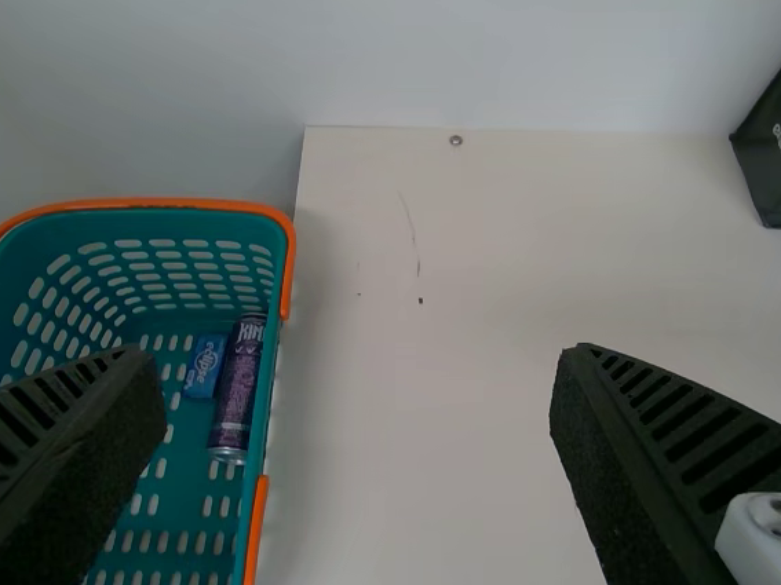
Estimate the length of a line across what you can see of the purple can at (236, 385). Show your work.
True size ≈ 15.2 cm
Edge pixels: (225, 458), (247, 317)
Size in pixels = √((247 − 225)² + (458 − 317)²) = 143 px
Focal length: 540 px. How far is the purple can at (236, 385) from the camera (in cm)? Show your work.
Depth = focal length × true size ÷ size in pixels = 540 × 15.2 ÷ 143 = 57.4 cm
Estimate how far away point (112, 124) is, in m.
0.606
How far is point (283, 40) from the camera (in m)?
0.514
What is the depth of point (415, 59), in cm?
52.9
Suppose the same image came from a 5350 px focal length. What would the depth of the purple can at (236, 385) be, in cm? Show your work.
Depth = focal length × true size ÷ size in pixels = 5350 × 15.2 ÷ 143 = 568.7 cm
